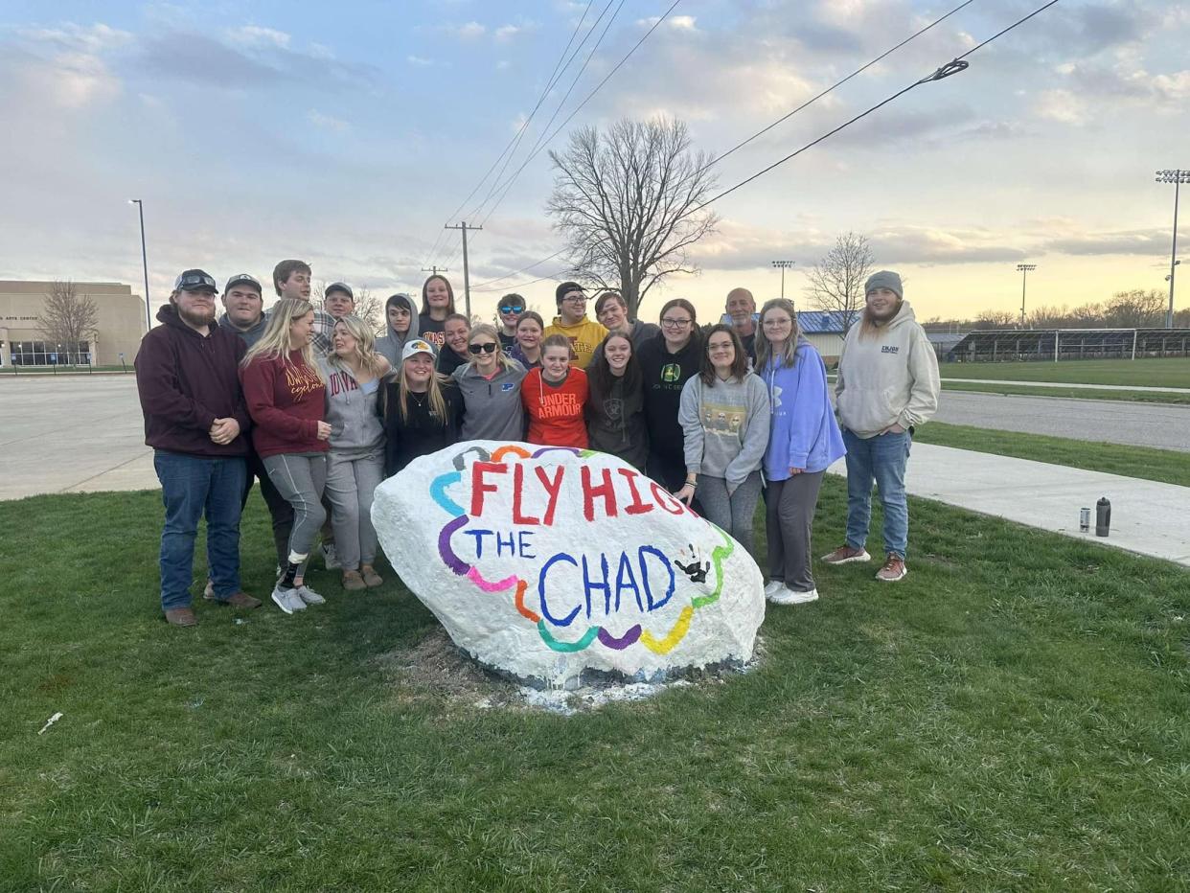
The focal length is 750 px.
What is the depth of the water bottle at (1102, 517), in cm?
587.5
